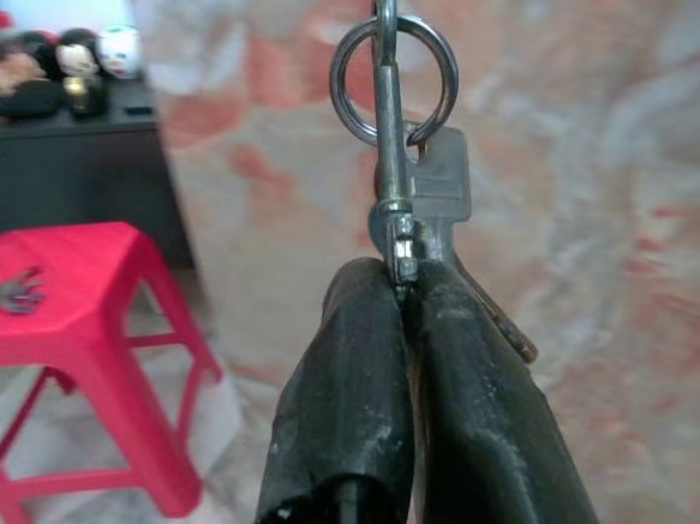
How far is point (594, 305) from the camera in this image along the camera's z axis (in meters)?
0.336

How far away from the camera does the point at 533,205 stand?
11.43 inches

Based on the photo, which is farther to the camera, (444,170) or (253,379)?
(253,379)

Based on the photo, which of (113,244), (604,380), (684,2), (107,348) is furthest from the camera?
(113,244)

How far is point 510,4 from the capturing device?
0.745 feet

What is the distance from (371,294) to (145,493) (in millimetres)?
1022

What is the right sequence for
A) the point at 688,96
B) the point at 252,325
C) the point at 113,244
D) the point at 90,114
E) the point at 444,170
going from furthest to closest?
the point at 90,114
the point at 113,244
the point at 252,325
the point at 688,96
the point at 444,170

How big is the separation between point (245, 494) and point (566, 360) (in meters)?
0.740

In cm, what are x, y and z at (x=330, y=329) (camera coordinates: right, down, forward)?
(-0.3, 0.9, 6.8)

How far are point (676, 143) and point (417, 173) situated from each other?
0.238 metres

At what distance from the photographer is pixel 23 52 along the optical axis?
1.031m

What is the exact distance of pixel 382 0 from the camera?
0.094 metres

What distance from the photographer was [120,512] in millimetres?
891

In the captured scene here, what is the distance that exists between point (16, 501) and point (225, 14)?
945 millimetres

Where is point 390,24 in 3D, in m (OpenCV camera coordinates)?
(0.008, -0.047, 0.094)

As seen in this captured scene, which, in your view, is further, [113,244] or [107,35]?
[107,35]

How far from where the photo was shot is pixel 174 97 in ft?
0.805

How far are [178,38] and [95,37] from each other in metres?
1.082

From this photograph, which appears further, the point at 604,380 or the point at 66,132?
the point at 66,132

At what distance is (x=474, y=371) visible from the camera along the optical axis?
62 millimetres

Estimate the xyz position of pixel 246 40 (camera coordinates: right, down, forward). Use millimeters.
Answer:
(-50, -108, 232)

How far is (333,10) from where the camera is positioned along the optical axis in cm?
22.7

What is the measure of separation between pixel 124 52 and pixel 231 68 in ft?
3.264
